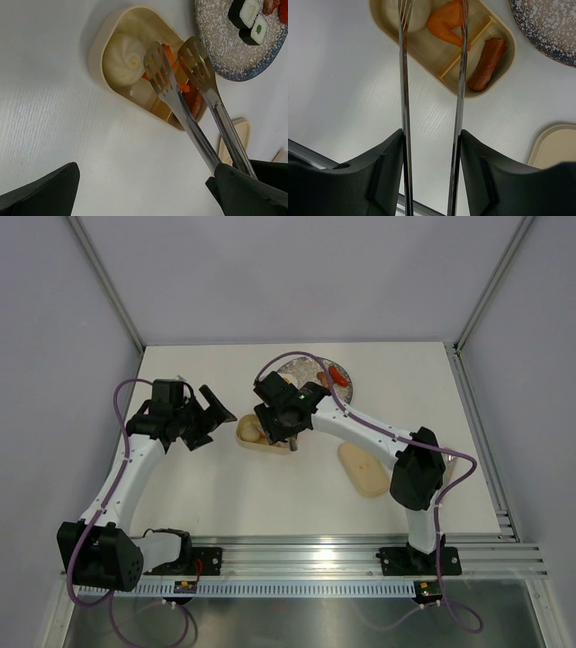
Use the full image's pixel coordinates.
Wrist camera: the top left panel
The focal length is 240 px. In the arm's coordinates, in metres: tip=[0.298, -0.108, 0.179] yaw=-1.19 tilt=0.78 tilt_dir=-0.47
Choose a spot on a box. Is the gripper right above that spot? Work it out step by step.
Box: pixel (97, 51)
Spot straight below the gripper: (64, 109)
Error right in the picture ≈ 0.035 m
Error up in the picture ≈ 0.065 m
Picture right, in the arm's axes = (cos(yaw), sin(yaw)) = (cos(-1.19), sin(-1.19)) = (0.372, -0.928)
Picture up, in the arm's axes = (-sin(yaw), cos(yaw)) = (0.928, 0.372)
Move = error right × picture right + error up × picture up = 0.035 × (0.372, -0.928) + 0.065 × (0.928, 0.372) = (0.073, -0.008) m
Goal = tip + move = (0.298, -0.108) + (0.073, -0.008) = (0.371, -0.116) m
Length of the move = √(0.073² + (-0.008)²) = 0.073 m
Lined up (within 0.02 m)? 0.073 ≥ 0.02, so no
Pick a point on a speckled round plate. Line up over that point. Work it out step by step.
Speckled round plate: pixel (223, 45)
Spot straight below the gripper: (64, 109)
Error right in the picture ≈ 0.264 m
Error up in the picture ≈ 0.071 m
Picture right, in the arm's axes = (cos(yaw), sin(yaw)) = (cos(-1.19), sin(-1.19)) = (0.372, -0.928)
Picture up, in the arm's axes = (-sin(yaw), cos(yaw)) = (0.928, 0.372)
Move = error right × picture right + error up × picture up = 0.264 × (0.372, -0.928) + 0.071 × (0.928, 0.372) = (0.164, -0.219) m
Goal = tip + move = (0.298, -0.108) + (0.164, -0.219) = (0.462, -0.327) m
Length of the move = √(0.164² + (-0.219)²) = 0.274 m
Lined up to begin with (within 0.02 m)? 0.274 ≥ 0.02, so no
